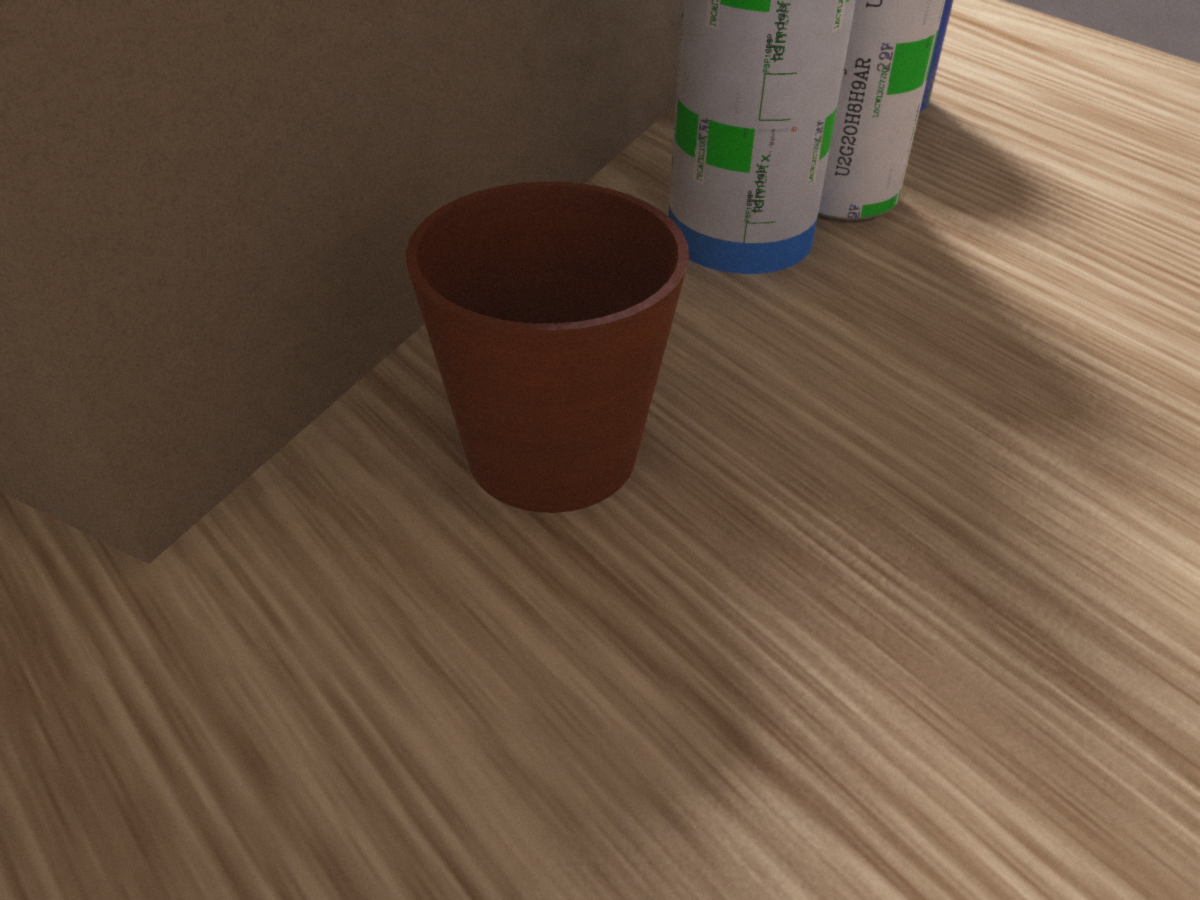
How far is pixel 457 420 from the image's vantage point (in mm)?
319

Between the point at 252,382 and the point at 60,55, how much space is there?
116 millimetres

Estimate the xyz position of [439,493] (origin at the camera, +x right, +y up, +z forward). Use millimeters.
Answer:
(-52, -14, 335)

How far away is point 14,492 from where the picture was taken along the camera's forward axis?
32.7 cm

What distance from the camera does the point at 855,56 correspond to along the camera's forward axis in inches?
16.40

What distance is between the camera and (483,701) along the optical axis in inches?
10.86

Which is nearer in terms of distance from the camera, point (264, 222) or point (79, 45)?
point (79, 45)

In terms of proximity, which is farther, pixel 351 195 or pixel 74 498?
pixel 351 195

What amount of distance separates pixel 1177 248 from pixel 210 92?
0.404m

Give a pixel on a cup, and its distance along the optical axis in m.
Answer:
[543,380], 0.281 m

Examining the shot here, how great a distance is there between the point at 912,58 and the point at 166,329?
307mm

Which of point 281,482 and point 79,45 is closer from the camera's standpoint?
point 79,45

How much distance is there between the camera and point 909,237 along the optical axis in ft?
1.510

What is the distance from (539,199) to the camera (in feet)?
1.071

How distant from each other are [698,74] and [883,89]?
85mm

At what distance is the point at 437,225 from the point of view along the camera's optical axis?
0.309 metres

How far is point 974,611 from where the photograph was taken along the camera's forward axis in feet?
0.990

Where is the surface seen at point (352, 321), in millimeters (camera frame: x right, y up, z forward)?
(-87, 45, 362)
